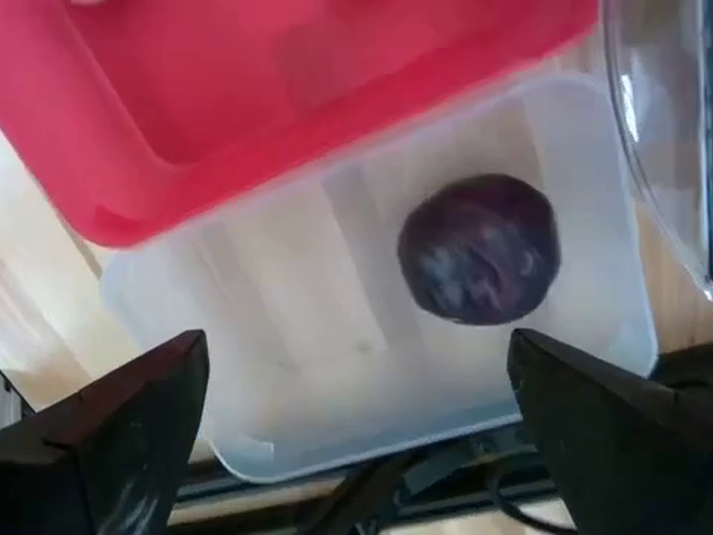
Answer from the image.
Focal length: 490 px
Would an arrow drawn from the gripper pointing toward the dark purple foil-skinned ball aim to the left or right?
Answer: Right
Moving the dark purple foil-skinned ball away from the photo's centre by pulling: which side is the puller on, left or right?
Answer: Right
